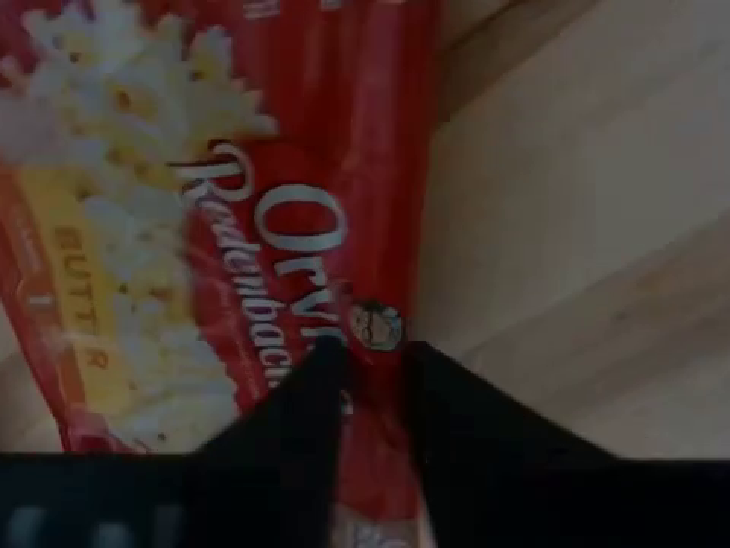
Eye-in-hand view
Of pixel 727,324 and pixel 245,54, which is a longer way from the camera?
(A) pixel 727,324
(B) pixel 245,54
(A) pixel 727,324
How far back from the lens is pixel 551,367?
(A) 7 cm
(B) 11 cm
(B) 11 cm
How far from the camera would you say pixel 145,306 is?
(A) 5 cm
(B) 10 cm
(B) 10 cm
For this image, determine the depth of pixel 598,137.
(A) 5 cm
(B) 9 cm
(B) 9 cm
depth from camera for pixel 545,137
(A) 18 cm
(B) 9 cm
(C) 13 cm
(B) 9 cm
How much distance separates the camera from pixel 689,376?
(A) 22 cm
(B) 11 cm
(B) 11 cm
If you stretched a string from pixel 545,137 straight to pixel 689,376, how long would it be?
(A) 11 cm
(B) 6 cm
(B) 6 cm
